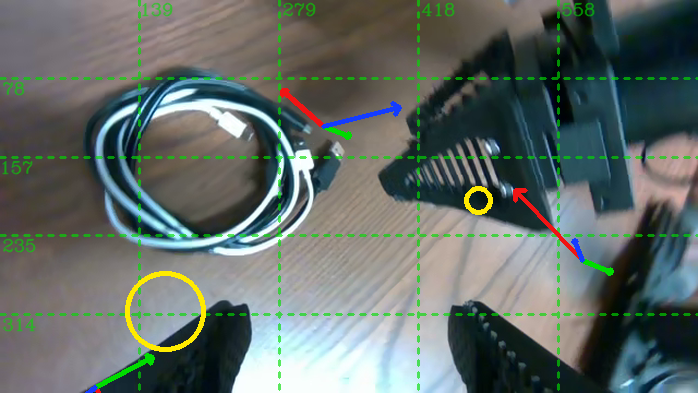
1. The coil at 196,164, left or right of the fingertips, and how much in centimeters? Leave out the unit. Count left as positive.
10.3
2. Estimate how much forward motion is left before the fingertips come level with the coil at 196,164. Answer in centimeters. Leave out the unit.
15.1
